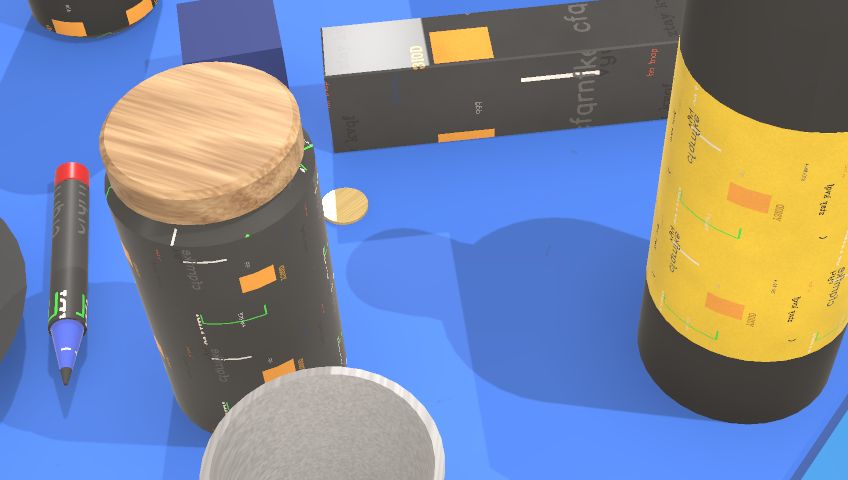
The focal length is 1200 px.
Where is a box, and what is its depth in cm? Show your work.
Position in the image: (500, 72)
Edges: (501, 10), (513, 134)
Apparent size = sqrt((513 - 501)^2 + (134 - 10)^2) = 125 px
Real size ≈ 5.7 cm
Distance from the camera = focal length * real size / apparent size = 1200 * 5.7 / 125 = 54.7 cm
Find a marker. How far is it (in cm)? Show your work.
Position in the image: (69, 264)
Edges: (50, 273), (87, 274)
Apparent size = sqrt((87 - 50)^2 + (274 - 273)^2) = 37 px
Real size ≈ 1.5 cm
Distance from the camera = focal length * real size / apparent size = 1200 * 1.5 / 37 = 48.6 cm
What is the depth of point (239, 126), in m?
0.38
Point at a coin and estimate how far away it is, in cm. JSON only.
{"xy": [345, 206], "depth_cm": 53.7}
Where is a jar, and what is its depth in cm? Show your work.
Position in the image: (222, 231)
Edges: (132, 271), (322, 205)
Apparent size = sqrt((322 - 132)^2 + (271 - 205)^2) = 201 px
Real size ≈ 6.6 cm
Distance from the camera = focal length * real size / apparent size = 1200 * 6.6 / 201 = 39.4 cm
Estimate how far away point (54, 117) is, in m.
0.59
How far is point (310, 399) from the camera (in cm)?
38.8
